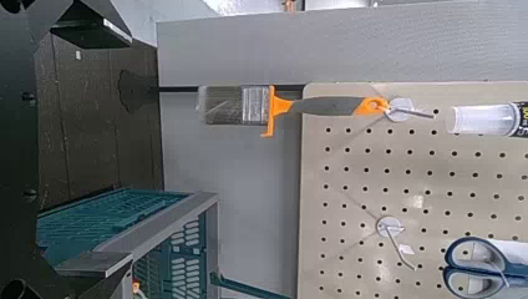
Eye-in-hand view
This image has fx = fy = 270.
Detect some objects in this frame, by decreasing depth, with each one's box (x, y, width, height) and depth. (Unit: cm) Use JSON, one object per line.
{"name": "white hook", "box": [377, 217, 40, 53], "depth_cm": 40.7}
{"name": "teal plastic crate", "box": [133, 214, 75, 85], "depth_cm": 40.3}
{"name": "beige pegboard", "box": [298, 82, 230, 217], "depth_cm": 38.4}
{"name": "white hook", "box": [385, 98, 50, 24], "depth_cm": 36.7}
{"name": "orange and gray paintbrush", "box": [198, 86, 191, 51], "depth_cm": 36.1}
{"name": "blue scissors", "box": [443, 237, 85, 62], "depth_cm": 29.9}
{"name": "teal plastic crate", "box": [36, 189, 153, 78], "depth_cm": 24.8}

